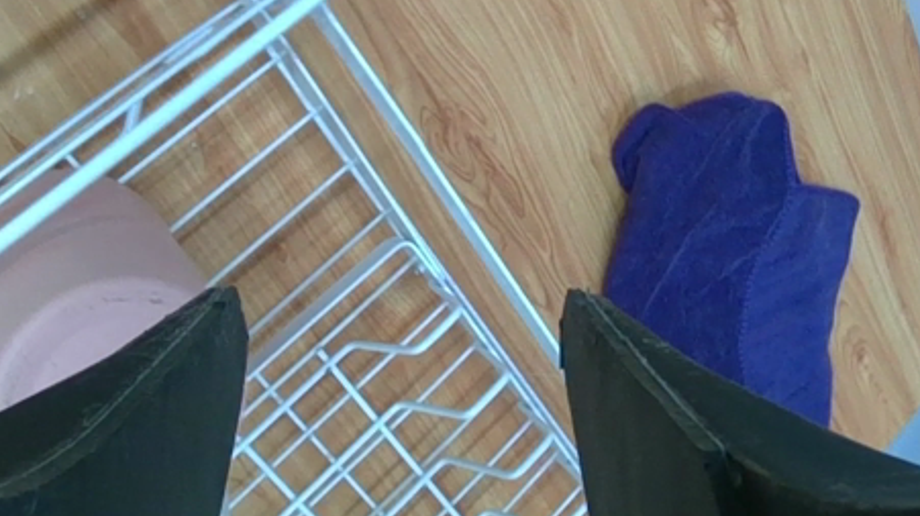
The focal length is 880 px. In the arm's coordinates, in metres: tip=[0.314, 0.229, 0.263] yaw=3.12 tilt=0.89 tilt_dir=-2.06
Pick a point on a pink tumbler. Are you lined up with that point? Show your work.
Pink tumbler: pixel (62, 302)
Spot straight below the gripper: (129, 187)
Offset right in the picture ~ -0.046 m
Offset up in the picture ~ -0.010 m
Picture right, in the arm's axes = (cos(yaw), sin(yaw)) = (cos(3.12), sin(3.12)) = (-1.000, 0.022)
Picture up, in the arm's axes = (-sin(yaw), cos(yaw)) = (-0.022, -1.000)
Move = offset right * picture right + offset up * picture up = -0.046 * (-1.000, 0.022) + (-0.010) * (-0.022, -1.000) = (0.046, 0.009) m
Goal = tip + move = (0.314, 0.229) + (0.046, 0.009) = (0.360, 0.238) m
Length of the move = sqrt(0.046**2 + 0.009**2) = 0.047 m
Lined up (within 0.02 m)? 0.047 >= 0.02, so no
